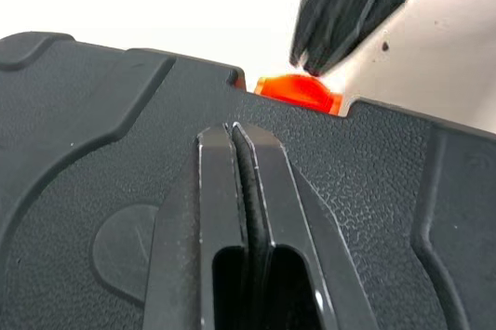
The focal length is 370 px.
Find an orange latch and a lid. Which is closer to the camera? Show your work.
Orange latch: at (297, 91), depth ≈ 12.9 cm
Lid: at (80, 207), depth ≈ 10.6 cm
Comparison: 10.6 < 12.9
Closer to the camera: lid
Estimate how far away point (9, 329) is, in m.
0.09
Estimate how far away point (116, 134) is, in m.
0.12
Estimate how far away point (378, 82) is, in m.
0.20
